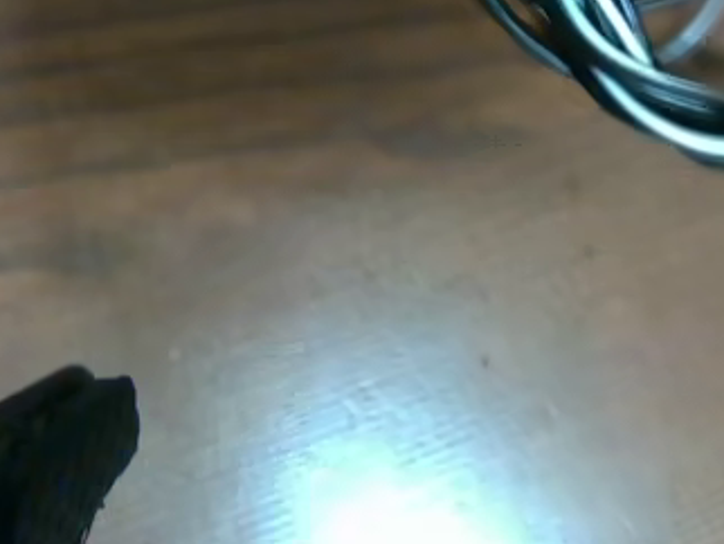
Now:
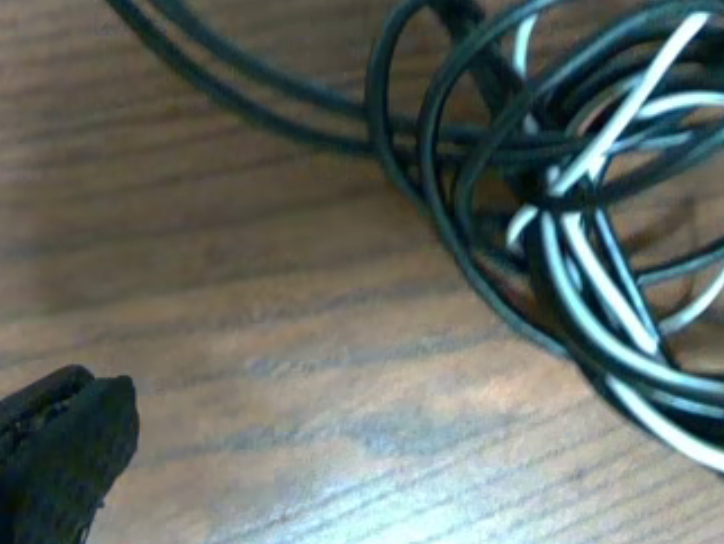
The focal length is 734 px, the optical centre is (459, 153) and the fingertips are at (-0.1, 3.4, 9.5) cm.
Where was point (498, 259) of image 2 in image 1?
out of view
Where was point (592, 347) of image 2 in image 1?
[587, 48]
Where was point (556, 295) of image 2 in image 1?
[557, 8]
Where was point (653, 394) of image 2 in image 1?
[641, 88]
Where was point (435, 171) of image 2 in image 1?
out of view
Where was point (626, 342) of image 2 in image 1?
[620, 48]
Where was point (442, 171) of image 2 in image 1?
out of view
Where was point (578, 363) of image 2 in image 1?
[576, 73]
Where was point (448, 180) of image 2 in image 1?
out of view
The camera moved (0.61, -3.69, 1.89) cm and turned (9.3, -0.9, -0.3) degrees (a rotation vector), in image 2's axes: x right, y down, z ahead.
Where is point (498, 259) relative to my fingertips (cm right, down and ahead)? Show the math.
In image 1: out of view, so can't triangulate
Depth by eye ≈ 16.9 cm
Right of the camera = (x − centre x) × depth ÷ focal length = (498 − 459) × 16.9 ÷ 734 = 0.9 cm
Down from the camera = (y − centre y) × depth ÷ focal length = (259 − 153) × 16.9 ÷ 734 = 2.4 cm
From the fingertips = (right, down, depth) − fingertips = (0.9, 2.4, 16.9) − (-0.1, 3.4, 9.5) = (1.0, -1.0, 7.4) cm
Between the fingers? no
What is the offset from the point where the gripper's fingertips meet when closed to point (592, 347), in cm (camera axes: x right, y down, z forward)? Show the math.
In image 1: (587, 48)
Lens distortion: small
With the camera's turn undone = (587, 48) rotated by (-9.3, 0.9, 0.3) degrees = (598, 168)
Disparity in y = 168 − 347 = -179 px
Pixels from centre = 168 − 153 = 15 px
Depth = (focal length × move down − pixels from centre × move ahead) ÷ disparity = (734 × (-3.69) − 15 × 1.89) ÷ (-179) = (-2708.46 − 28.35) ÷ (-179) = -2736.81 ÷ (-179) = 15.3 cm
Right of the camera = (x − centre x) × depth ÷ focal length = (592 − 459) × 15.3 ÷ 734 = 2.8 cm
Down from the camera = (y − centre y) × depth ÷ focal length = (347 − 153) × 15.3 ÷ 734 = 4.0 cm
From the fingertips = (right, down, depth) − fingertips = (2.8, 4.0, 15.3) − (-0.1, 3.4, 9.5) = (2.9, 0.6, 5.8) cm
Between the fingers? no
